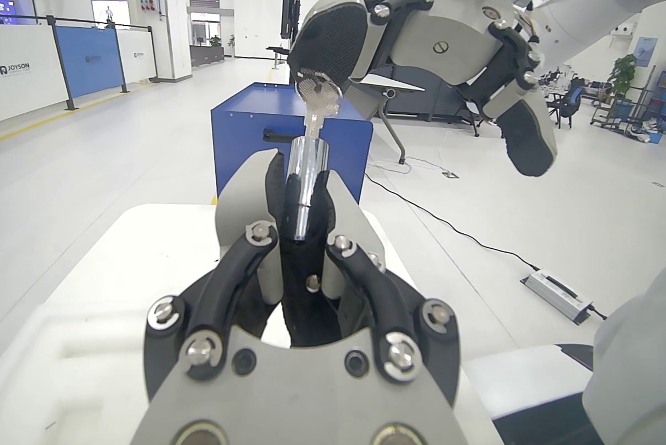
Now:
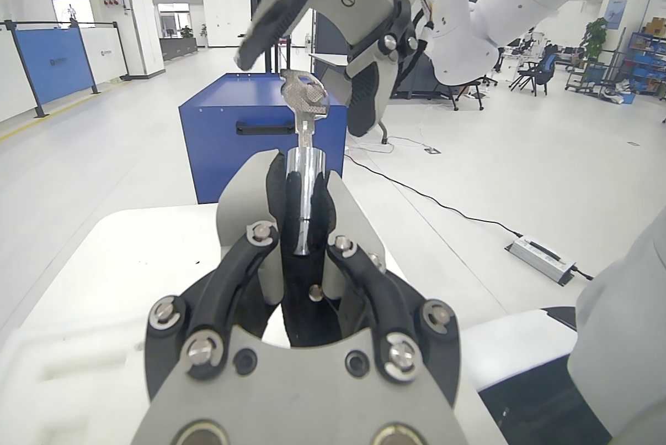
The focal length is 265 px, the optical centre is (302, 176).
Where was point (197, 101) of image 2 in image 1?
[227, 106]
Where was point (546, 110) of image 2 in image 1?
[570, 144]
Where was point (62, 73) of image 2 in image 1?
[95, 70]
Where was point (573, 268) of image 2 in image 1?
[589, 307]
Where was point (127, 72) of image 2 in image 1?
[156, 75]
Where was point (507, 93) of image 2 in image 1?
hidden
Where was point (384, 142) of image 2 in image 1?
[401, 162]
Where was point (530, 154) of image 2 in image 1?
[551, 186]
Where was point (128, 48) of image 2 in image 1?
[160, 52]
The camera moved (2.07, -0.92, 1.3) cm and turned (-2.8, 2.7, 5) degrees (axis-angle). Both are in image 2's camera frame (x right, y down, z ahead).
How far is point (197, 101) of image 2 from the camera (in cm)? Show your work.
Same point in image 1: (227, 106)
Lens distortion: small
With the camera's turn undone = (227, 106) rotated by (2.8, -2.7, -5) degrees = (206, 98)
Disparity in x = 206 - 197 = 9 px, too small to triangulate
Estimated depth ~ 67.2 cm
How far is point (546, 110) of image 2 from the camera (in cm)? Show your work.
Same point in image 1: (570, 144)
Lens distortion: too large to triangulate
Estimated depth ~ 397.5 cm
